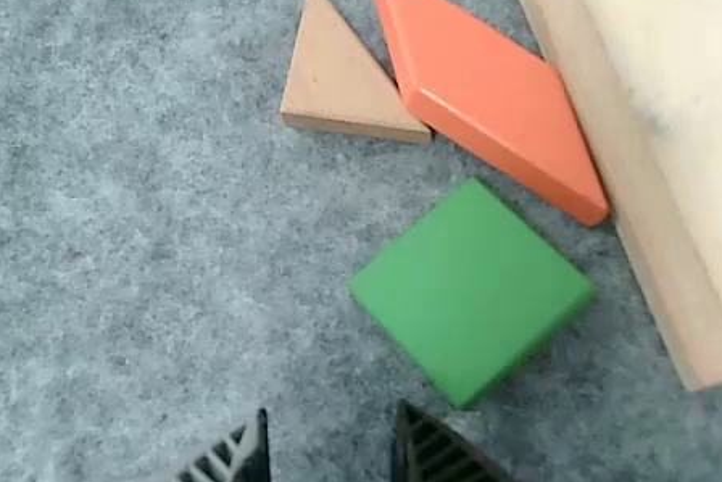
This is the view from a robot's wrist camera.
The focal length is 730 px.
1. So how far away from us is the empty square wooden tray at (635, 236) in this picture? In centimetres, please.
14.0 cm
2. How wide should I open the fingers to get around the green square wooden block at (473, 290)? In centimetres, please.
3.3 cm
3. What's the range from the camera to the grey desk at (24, 250)? In centimetres, please.
16.6 cm
4. Where along the depth axis is the green square wooden block at (473, 290), counting from the camera? In centimetres, please.
13.6 cm
